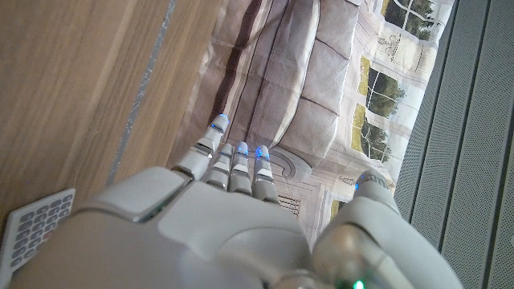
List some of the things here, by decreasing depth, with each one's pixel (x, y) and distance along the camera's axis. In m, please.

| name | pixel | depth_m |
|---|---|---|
| grey perforated panel | [407, 183] | 1.282 |
| grey perforated panel | [435, 185] | 1.170 |
| printed fabric sheet | [339, 86] | 0.587 |

